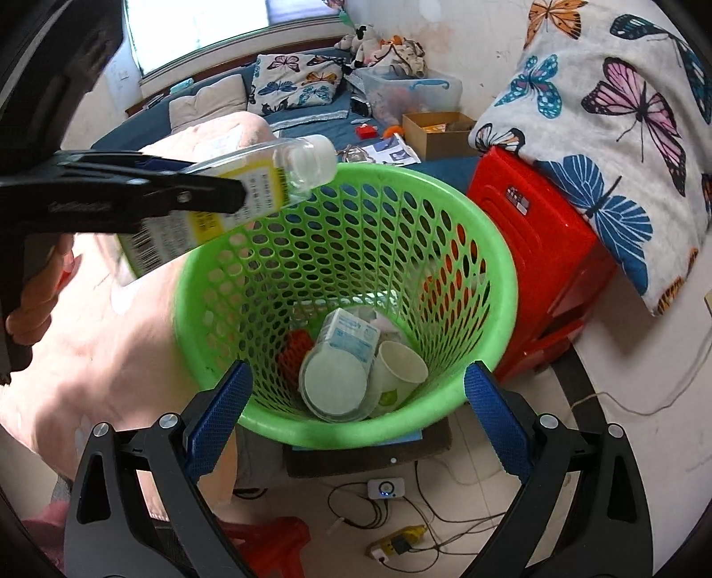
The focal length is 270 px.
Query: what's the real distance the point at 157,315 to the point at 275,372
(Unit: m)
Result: Roughly 0.166 m in a straight line.
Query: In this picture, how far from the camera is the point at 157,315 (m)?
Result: Close to 0.175 m.
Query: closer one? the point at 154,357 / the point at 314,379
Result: The point at 154,357, it seems.
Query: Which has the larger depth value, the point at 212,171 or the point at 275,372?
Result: Probably the point at 275,372.
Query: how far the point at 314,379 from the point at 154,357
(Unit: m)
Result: Estimated: 0.169 m.
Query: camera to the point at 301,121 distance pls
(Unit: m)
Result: Looks like 1.180 m.
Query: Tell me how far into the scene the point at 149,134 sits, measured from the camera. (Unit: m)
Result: Close to 1.348 m.
